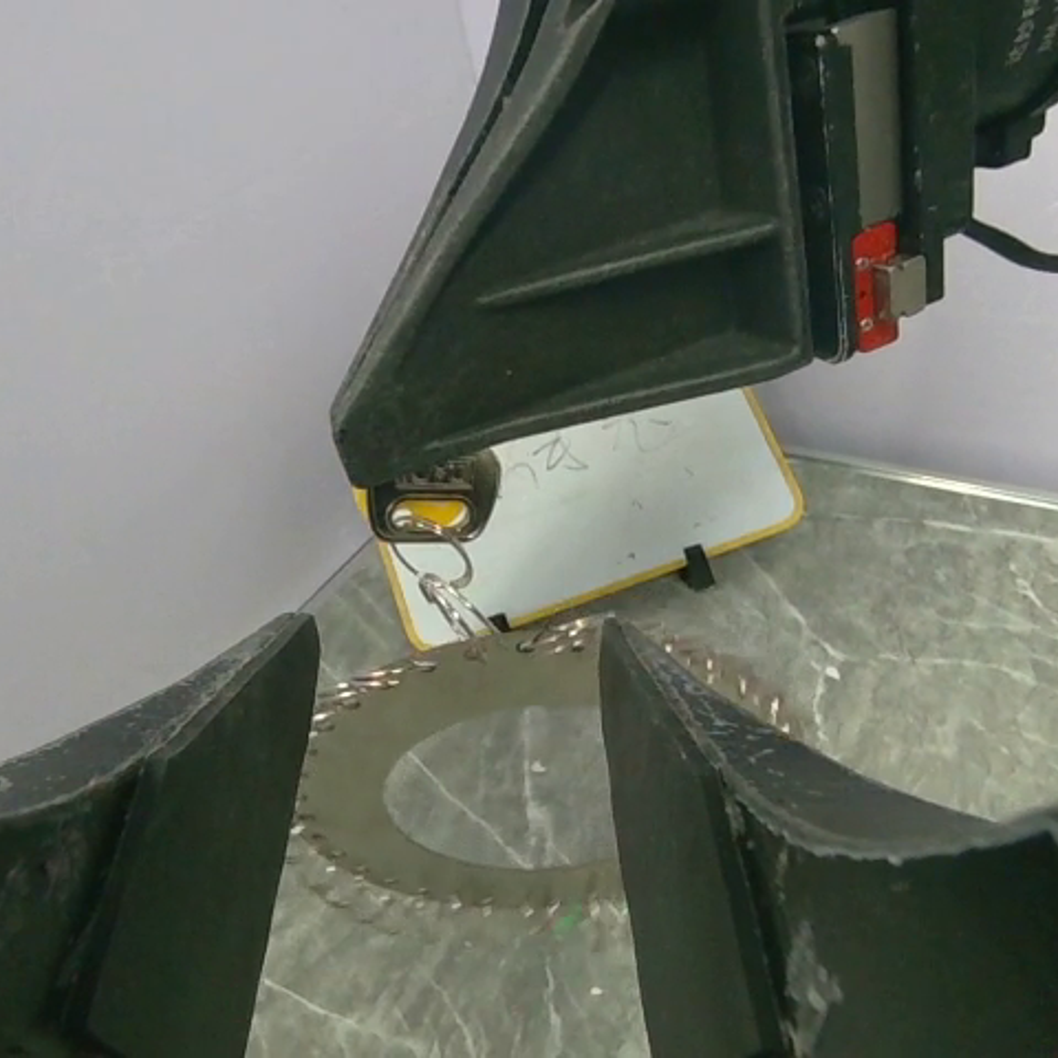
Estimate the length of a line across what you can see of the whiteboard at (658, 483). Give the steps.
Physical size: about 23.9 cm
Edges: (467, 550), (775, 443)
Size in the image = sqrt((775 - 467)^2 + (550 - 443)^2) = 326 px
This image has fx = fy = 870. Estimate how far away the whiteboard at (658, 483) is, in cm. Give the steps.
Depth = focal length * physical size / size in the image = 870 * 23.9 / 326 = 63.8 cm
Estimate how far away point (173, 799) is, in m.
0.085
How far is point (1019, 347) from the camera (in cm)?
59.8
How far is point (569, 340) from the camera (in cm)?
14.5
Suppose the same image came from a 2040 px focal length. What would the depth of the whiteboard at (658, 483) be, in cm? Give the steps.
Depth = focal length * physical size / size in the image = 2040 * 23.9 / 326 = 149.6 cm
